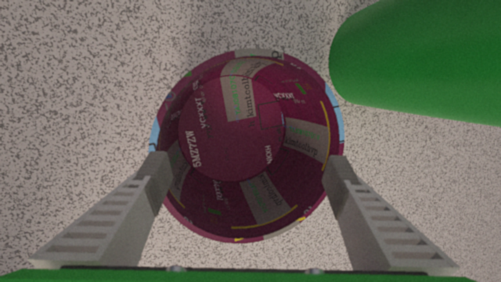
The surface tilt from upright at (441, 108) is 1°.
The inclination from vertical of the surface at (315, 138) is 3°.
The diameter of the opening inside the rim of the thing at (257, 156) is 13 cm.
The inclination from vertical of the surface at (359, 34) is 2°.
